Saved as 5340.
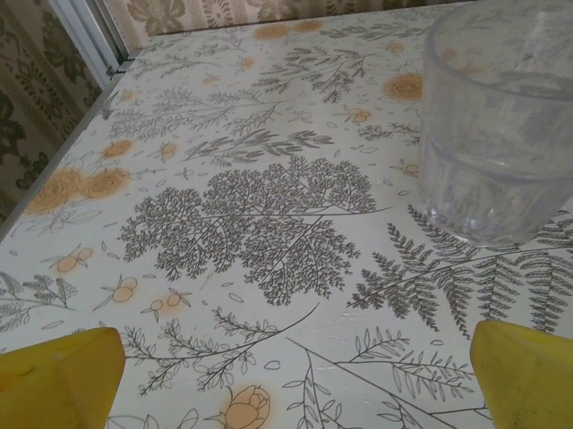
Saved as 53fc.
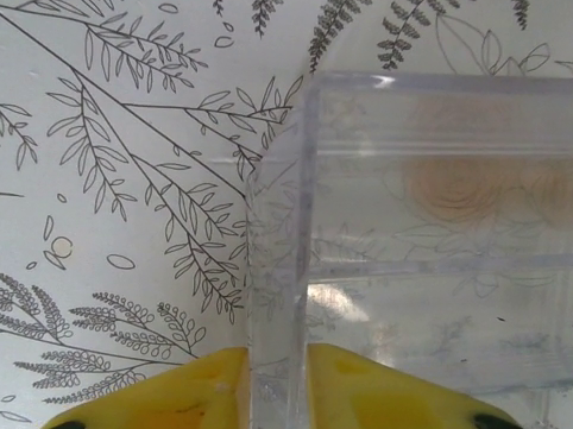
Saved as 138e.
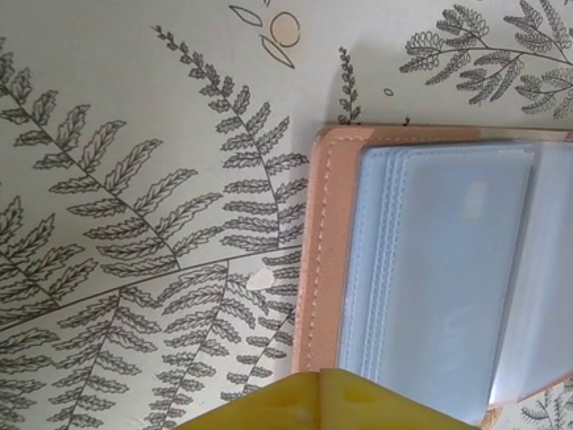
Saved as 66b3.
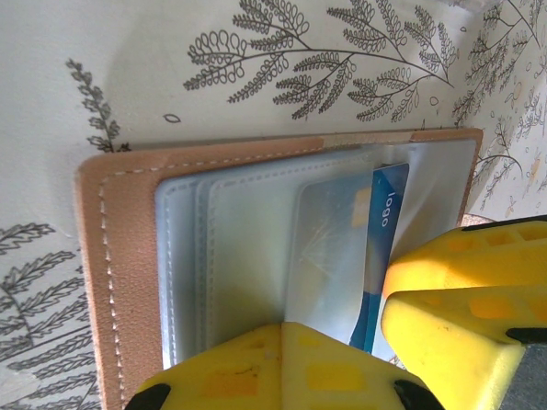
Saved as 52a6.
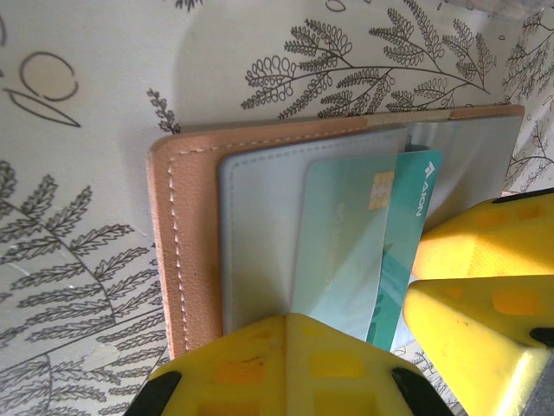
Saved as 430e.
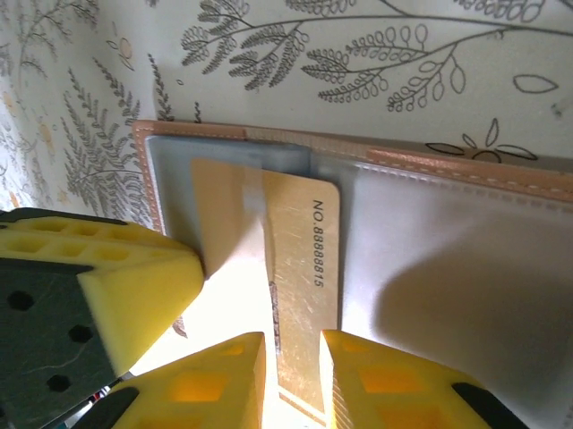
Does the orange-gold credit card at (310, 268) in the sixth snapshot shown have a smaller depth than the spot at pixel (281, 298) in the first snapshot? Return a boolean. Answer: true
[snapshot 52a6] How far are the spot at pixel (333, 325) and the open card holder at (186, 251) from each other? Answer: 0.059m
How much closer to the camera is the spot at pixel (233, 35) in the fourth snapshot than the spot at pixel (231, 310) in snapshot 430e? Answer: 0.061m
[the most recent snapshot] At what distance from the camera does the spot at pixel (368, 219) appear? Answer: 0.085m
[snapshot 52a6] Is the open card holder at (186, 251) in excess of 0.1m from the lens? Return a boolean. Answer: false
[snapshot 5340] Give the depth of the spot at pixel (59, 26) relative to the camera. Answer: 0.377m
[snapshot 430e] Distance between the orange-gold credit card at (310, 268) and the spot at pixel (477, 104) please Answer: 0.058m
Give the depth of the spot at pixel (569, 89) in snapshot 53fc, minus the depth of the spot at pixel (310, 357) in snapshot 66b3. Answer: 0.077m
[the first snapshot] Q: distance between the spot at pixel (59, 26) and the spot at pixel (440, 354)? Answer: 0.472m
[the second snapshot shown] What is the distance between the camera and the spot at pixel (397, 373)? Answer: 0.078m
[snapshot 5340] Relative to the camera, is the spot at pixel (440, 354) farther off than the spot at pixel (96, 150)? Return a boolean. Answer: false
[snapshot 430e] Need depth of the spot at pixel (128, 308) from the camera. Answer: 0.103m
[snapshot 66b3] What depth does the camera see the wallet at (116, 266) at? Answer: 0.067m
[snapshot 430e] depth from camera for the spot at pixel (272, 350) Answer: 0.128m
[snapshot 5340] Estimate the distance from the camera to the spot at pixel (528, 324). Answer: 0.149m
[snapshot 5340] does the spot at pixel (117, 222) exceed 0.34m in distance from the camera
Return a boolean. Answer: false
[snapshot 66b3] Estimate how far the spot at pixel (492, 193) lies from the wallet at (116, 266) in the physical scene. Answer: 0.210m
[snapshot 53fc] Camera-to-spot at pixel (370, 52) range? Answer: 0.134m
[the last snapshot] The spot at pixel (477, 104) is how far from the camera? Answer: 0.066m
